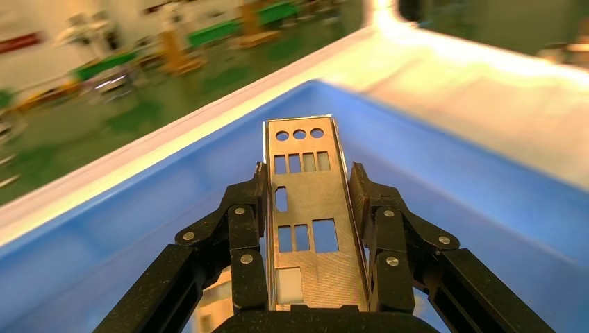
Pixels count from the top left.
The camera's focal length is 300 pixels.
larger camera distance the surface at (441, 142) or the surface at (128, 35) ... surface at (128, 35)
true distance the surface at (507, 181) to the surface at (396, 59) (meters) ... 0.428
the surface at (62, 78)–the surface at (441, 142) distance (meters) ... 3.231
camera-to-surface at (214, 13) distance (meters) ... 2.982
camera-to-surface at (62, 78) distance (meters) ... 2.590
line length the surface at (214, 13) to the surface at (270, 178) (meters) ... 3.316
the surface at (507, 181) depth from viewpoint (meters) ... 0.280
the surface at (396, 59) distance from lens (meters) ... 0.631
